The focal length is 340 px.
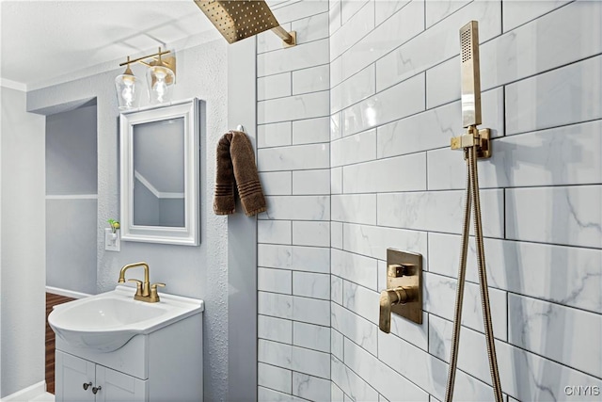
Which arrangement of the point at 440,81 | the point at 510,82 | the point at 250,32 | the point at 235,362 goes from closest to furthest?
the point at 510,82
the point at 440,81
the point at 250,32
the point at 235,362

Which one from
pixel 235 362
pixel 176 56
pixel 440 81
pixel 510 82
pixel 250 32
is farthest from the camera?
pixel 176 56

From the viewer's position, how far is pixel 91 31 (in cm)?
171

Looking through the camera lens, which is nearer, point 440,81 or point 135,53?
point 440,81

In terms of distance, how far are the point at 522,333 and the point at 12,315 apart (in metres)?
2.86

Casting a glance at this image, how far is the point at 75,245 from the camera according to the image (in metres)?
3.43

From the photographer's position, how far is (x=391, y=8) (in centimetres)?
97

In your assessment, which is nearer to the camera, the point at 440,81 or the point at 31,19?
the point at 440,81

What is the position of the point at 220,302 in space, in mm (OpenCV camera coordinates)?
(-389, 491, 1654)

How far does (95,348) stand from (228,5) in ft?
4.68

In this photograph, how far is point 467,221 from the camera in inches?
24.9

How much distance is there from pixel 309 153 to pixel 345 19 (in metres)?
0.49

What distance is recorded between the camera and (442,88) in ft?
2.63

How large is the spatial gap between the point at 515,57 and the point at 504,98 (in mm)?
72

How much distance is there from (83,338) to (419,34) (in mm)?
1627

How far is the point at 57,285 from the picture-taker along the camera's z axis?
3559 millimetres

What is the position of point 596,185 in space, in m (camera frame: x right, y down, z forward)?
(0.45, -0.02, 0.52)

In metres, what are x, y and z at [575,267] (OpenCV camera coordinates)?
(0.44, 0.11, 0.54)

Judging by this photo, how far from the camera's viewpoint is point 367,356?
42.3 inches

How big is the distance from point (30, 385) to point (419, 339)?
271cm

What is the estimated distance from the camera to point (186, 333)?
1.60 m

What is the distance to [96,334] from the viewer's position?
53.9 inches

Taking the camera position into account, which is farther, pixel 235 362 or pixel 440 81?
pixel 235 362
